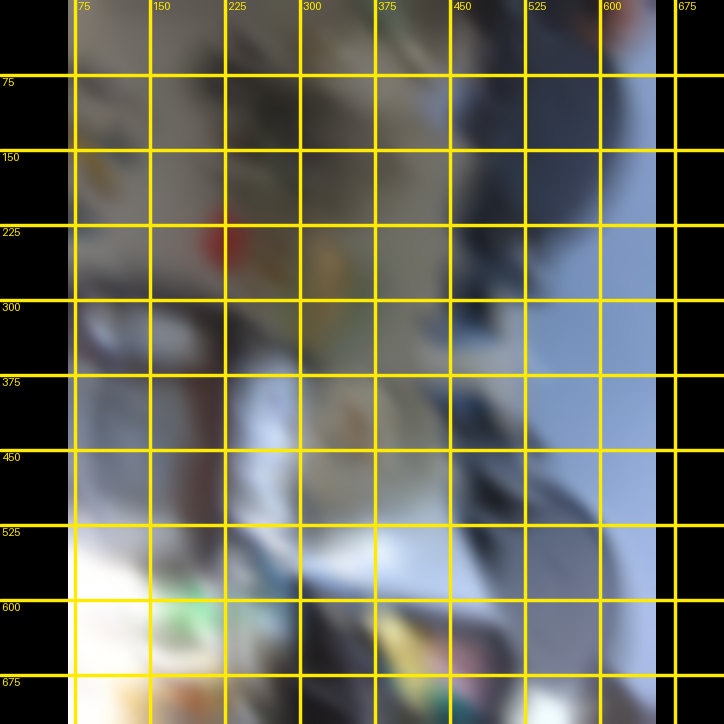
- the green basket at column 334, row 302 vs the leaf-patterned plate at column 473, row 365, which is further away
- My answer is the green basket.
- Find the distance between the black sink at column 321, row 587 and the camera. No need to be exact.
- It's 43cm away.
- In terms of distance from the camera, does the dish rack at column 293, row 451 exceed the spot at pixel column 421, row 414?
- Yes.
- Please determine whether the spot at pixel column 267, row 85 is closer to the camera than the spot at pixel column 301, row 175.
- No.
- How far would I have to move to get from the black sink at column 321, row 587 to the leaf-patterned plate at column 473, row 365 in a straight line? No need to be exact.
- Estimated: 38cm.
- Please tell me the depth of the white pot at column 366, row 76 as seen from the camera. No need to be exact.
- It's roughly 47cm from the lens.
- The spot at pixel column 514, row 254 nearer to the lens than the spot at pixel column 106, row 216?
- Yes.
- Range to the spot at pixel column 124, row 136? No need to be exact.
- Somewhere near 41cm.
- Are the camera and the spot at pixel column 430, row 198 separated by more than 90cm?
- No.
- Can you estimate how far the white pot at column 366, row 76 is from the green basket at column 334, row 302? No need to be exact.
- Roughly 45cm.
